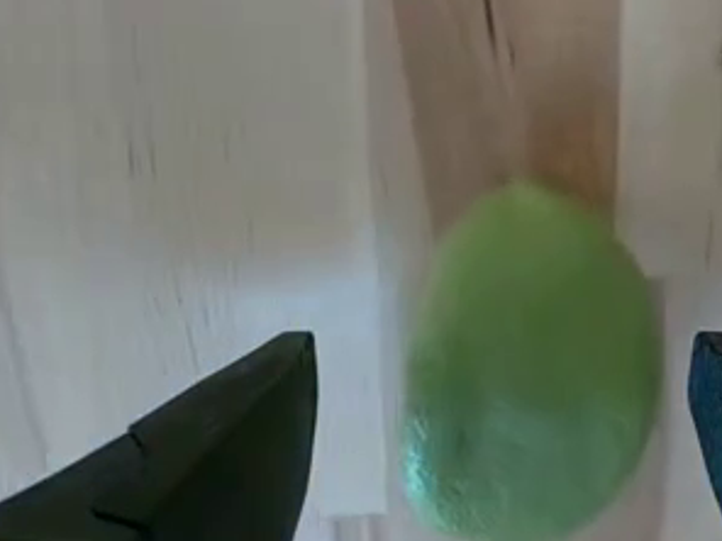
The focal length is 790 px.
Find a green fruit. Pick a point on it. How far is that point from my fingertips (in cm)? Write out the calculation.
Where the fingertips would meet: pixel (515, 374), depth ≈ 11.0 cm
Green fruit: pixel (530, 398), depth ≈ 11.4 cm
Forward = object depth - fingertip depth = 11.4 - 11.0 = 0.4 cm
Right of the fingertips ≈ 0.3 cm
Down from the fingertips ≈ 0.4 cm
Distance = √(forward² + right² + down²) = √(0.4² + 0.3² + 0.4²) = 0.6 cm
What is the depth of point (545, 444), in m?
0.12
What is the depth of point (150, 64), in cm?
13.2
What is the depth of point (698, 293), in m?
0.15
